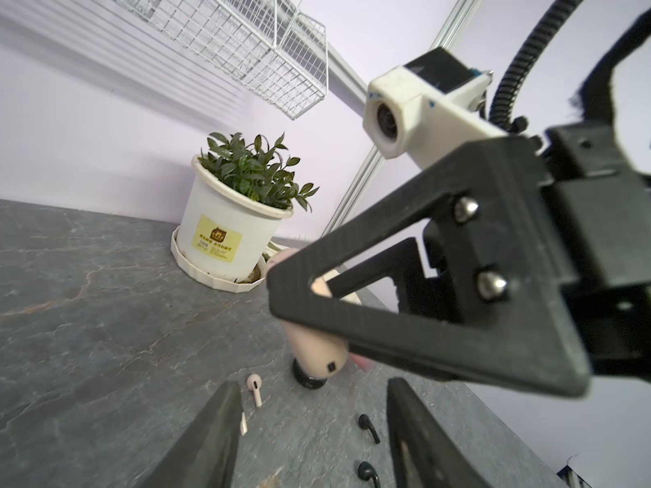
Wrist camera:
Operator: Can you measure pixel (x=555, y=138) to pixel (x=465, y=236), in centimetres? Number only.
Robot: 3.7
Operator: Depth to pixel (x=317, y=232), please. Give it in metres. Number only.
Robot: 0.875
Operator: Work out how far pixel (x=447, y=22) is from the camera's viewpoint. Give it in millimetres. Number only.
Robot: 723
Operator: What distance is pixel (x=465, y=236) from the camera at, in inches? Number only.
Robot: 3.2
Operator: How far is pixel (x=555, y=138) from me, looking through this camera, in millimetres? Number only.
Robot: 82
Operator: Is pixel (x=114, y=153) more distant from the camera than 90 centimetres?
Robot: No
